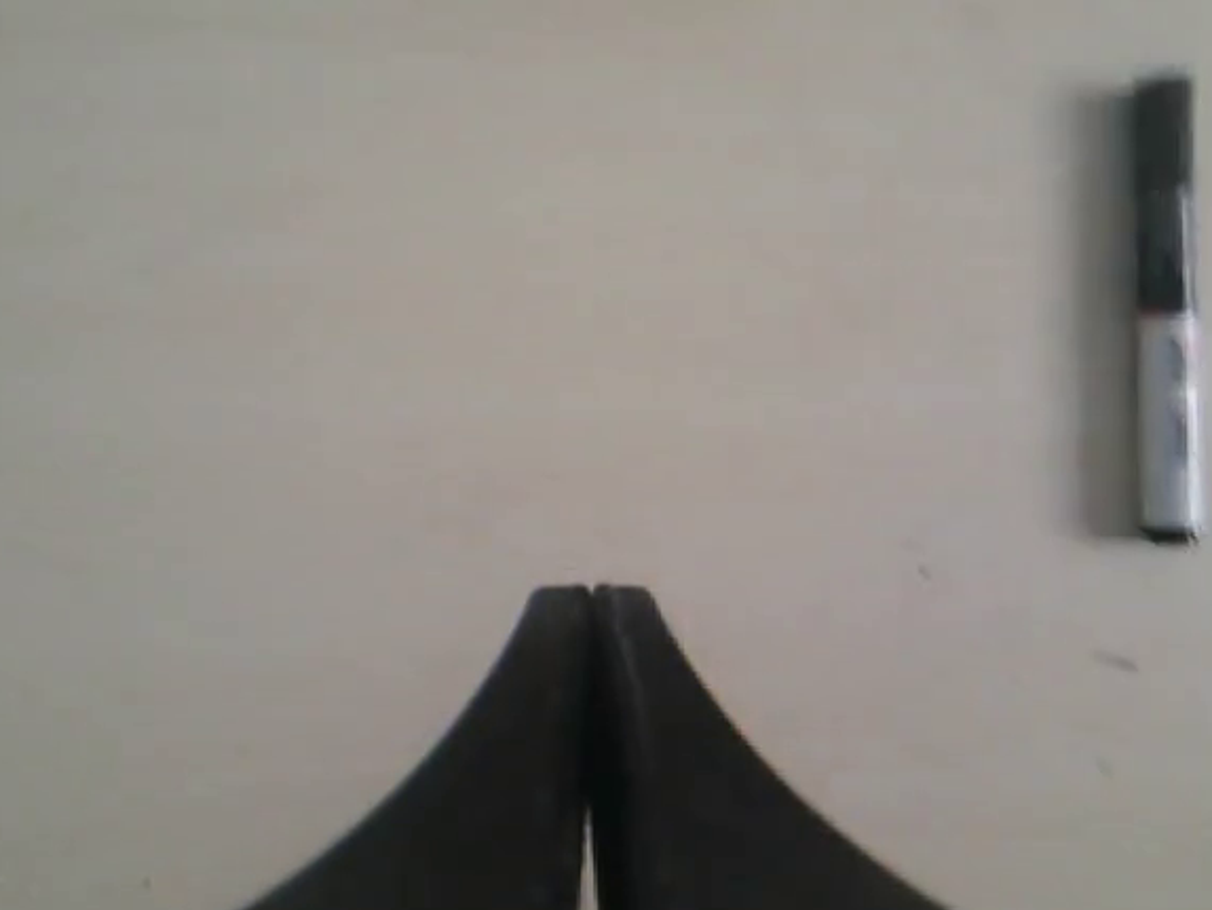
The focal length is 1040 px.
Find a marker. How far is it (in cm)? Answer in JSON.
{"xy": [1164, 98], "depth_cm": 32.5}
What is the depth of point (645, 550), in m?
0.30
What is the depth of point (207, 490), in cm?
29.4
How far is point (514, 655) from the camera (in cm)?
9.7
